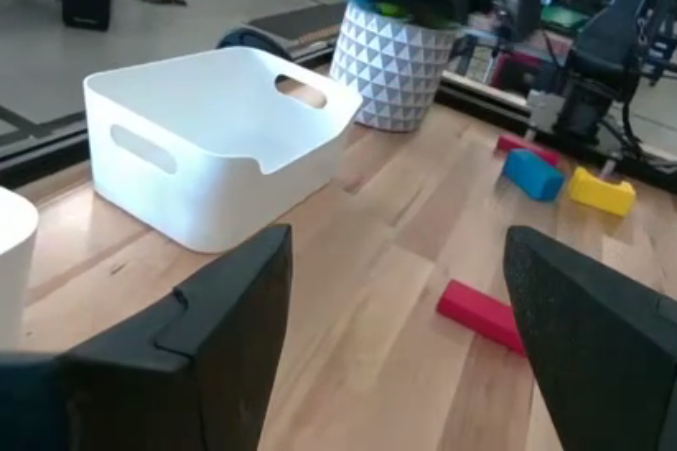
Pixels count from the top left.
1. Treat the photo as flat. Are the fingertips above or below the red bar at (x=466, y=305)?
above
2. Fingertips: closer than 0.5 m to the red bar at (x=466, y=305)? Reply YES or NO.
YES
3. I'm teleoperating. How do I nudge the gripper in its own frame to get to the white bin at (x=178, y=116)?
left: 0.164 m / down: 0.063 m / forward: 0.338 m
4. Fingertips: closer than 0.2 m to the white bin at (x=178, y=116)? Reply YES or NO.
NO
